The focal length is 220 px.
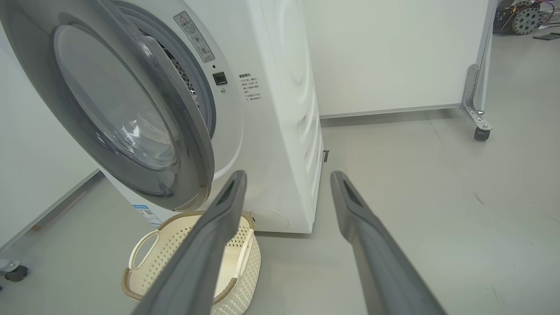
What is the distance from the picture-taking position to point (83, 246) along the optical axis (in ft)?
2.529

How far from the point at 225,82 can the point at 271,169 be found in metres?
0.188

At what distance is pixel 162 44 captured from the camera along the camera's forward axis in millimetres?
335

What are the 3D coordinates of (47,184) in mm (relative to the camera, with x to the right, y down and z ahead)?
(-1062, 132, 949)

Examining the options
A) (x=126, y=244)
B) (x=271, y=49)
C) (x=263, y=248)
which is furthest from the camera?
(x=126, y=244)

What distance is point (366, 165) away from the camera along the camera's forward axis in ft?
2.447

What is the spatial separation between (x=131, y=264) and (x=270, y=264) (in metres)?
0.310

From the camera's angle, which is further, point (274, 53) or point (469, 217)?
point (469, 217)

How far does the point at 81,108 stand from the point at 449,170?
98.1cm

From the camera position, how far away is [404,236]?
20.12 inches

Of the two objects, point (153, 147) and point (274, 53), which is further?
point (153, 147)

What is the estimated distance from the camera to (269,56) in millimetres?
329

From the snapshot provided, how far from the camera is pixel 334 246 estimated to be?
1.755 ft

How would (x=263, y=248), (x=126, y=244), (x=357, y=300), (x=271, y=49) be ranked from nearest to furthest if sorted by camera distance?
(x=271, y=49) → (x=357, y=300) → (x=263, y=248) → (x=126, y=244)

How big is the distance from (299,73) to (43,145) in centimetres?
120.8

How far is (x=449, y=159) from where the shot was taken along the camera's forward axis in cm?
67.4

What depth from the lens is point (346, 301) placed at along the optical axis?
16.98 inches

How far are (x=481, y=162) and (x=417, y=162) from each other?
6.90 inches

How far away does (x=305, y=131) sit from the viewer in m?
0.547

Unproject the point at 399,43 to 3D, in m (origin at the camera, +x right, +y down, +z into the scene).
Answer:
(0.414, -0.383, 0.721)

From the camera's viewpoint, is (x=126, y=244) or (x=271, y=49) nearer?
(x=271, y=49)

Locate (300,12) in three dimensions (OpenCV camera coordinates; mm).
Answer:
(59, -370, 549)

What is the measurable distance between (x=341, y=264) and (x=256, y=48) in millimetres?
480
